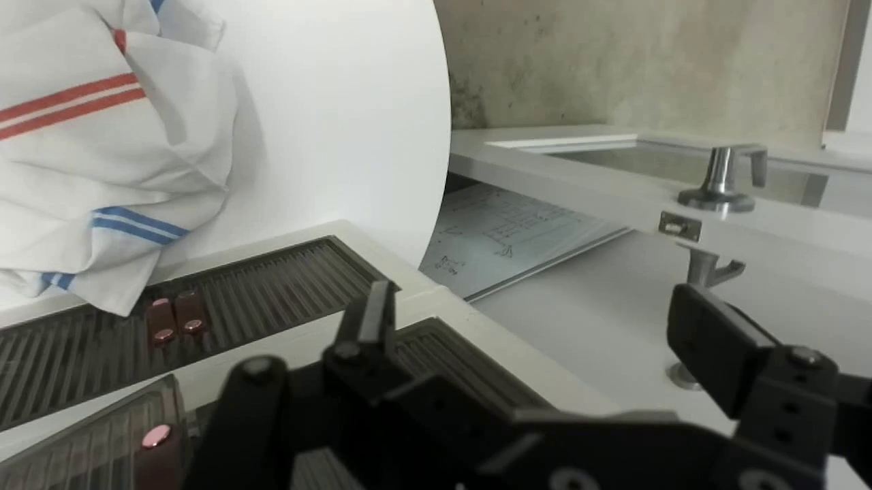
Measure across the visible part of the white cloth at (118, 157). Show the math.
Physical size ~ 27.0 cm
Opposite edges: (118, 30), (118, 314)
Apparent size = 314 - 30 = 284 px
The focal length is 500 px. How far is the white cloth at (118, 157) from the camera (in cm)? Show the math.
Distance = focal length * physical size / apparent size = 500 * 27.0 / 284 = 47.5 cm
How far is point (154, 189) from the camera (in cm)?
49.2
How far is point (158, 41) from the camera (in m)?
0.472
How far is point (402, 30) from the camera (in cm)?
66.7
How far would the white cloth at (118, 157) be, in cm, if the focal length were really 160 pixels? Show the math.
Distance = focal length * physical size / apparent size = 160 * 27.0 / 284 = 15.2 cm
